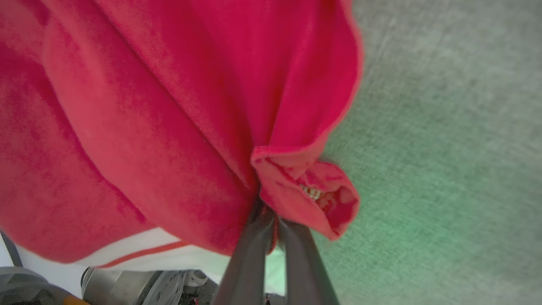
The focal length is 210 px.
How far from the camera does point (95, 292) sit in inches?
10.57

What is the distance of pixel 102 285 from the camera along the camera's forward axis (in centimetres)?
26.7
